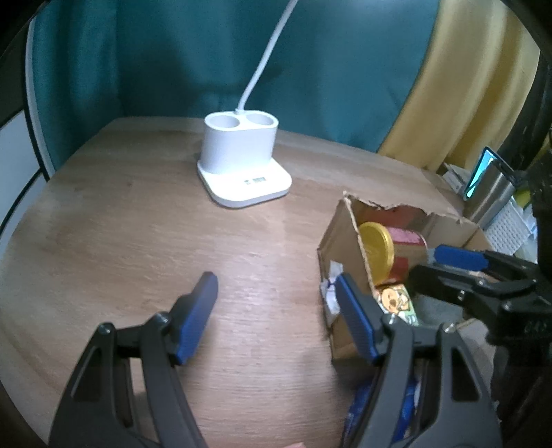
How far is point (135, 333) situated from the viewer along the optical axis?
0.063m

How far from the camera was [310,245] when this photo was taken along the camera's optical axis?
0.210 m

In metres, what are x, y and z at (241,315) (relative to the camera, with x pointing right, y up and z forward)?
(-0.026, -0.071, 0.150)

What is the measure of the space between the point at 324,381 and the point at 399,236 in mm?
129

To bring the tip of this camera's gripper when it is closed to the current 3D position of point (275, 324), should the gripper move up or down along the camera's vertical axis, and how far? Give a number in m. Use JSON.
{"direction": "down", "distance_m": 0.043}

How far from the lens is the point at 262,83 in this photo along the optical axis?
0.318 meters

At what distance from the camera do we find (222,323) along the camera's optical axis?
14.2cm

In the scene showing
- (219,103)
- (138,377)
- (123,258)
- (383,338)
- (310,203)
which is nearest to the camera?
(383,338)

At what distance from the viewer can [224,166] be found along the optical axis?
0.754ft

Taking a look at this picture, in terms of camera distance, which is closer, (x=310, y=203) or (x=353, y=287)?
(x=353, y=287)

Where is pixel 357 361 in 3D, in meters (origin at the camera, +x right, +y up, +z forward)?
(0.068, -0.113, 0.136)

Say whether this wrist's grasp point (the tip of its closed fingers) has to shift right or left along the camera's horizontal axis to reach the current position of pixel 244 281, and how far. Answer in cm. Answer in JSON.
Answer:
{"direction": "left", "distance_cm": 2.5}

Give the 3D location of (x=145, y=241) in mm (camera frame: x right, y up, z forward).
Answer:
(-121, -17, 172)

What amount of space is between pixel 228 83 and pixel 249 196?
247 millimetres

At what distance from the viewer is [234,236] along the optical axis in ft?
0.654

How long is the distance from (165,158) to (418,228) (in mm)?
334

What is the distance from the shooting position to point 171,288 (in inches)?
5.92

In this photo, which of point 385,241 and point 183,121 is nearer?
point 385,241

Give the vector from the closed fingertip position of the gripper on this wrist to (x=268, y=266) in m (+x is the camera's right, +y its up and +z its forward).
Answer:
(-0.005, -0.003, 0.055)

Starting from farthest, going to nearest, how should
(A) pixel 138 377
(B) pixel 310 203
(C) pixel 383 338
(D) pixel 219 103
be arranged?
(D) pixel 219 103 > (B) pixel 310 203 > (A) pixel 138 377 > (C) pixel 383 338

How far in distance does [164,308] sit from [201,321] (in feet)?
0.254

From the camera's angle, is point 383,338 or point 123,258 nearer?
point 383,338

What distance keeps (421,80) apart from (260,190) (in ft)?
1.303

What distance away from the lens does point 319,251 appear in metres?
0.201

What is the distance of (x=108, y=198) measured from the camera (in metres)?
0.192

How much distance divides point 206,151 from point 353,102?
0.989ft

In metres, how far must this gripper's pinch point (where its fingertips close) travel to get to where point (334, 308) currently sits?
0.053
